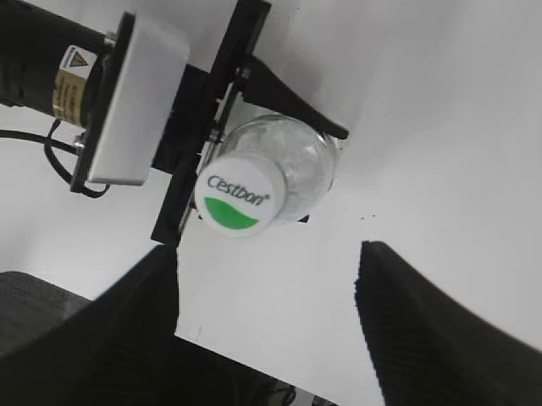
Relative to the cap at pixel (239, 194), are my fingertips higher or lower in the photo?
In the photo, the fingertips appear lower than the cap at pixel (239, 194).
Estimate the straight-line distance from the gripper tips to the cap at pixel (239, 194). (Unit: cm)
The fingertips are 4.0 centimeters from the cap at pixel (239, 194).
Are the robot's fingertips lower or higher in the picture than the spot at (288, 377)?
In the picture, the robot's fingertips appear higher than the spot at (288, 377).
